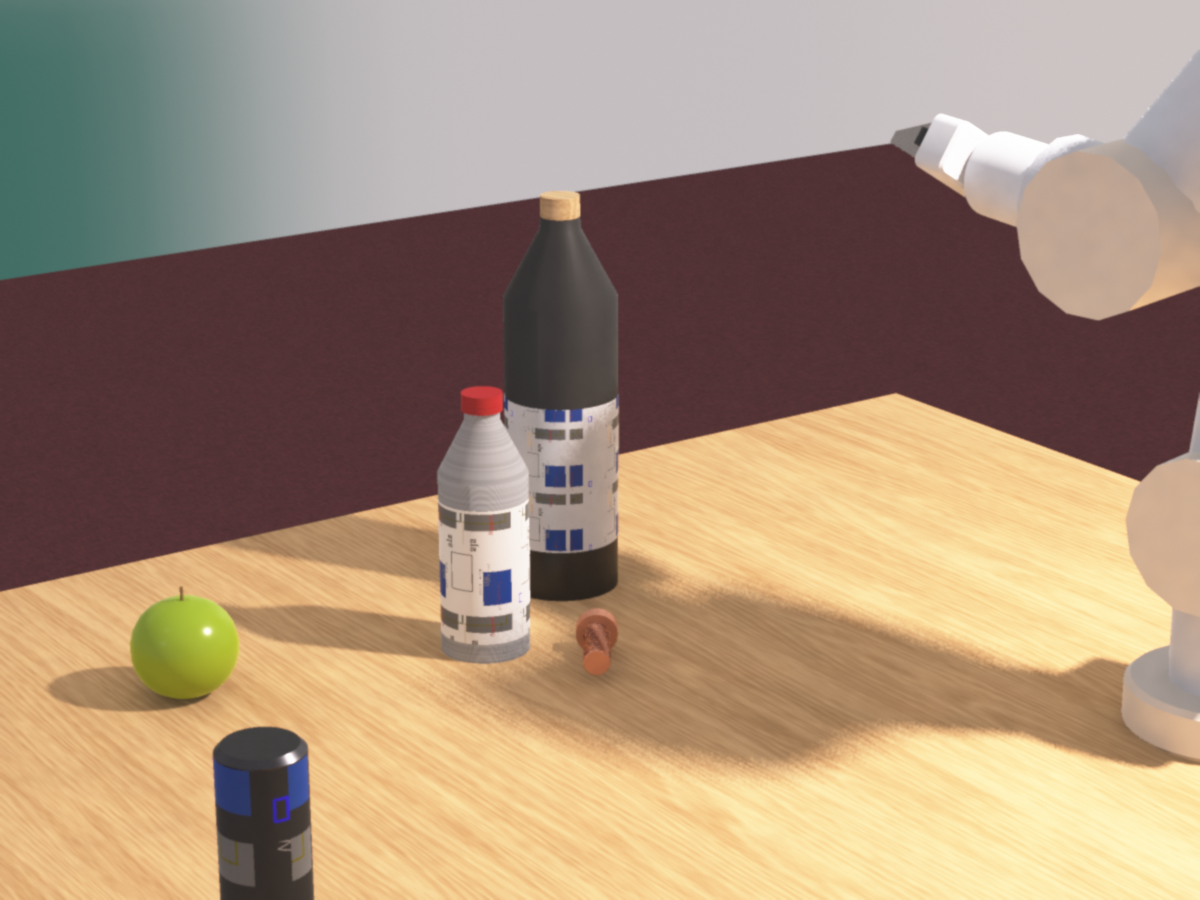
The distance between the lens and the bottle at <483, 537> is 1.89 m.
The distance between the lens and the bolt at <596, 639> is 1.90 m.
The distance between the lens and pixel <1124, 177> is 1.63 m.
The distance between the lens and pixel <537, 466> is 2.00 m.
The distance between the lens and pixel <686, 305> is 6.06 m.
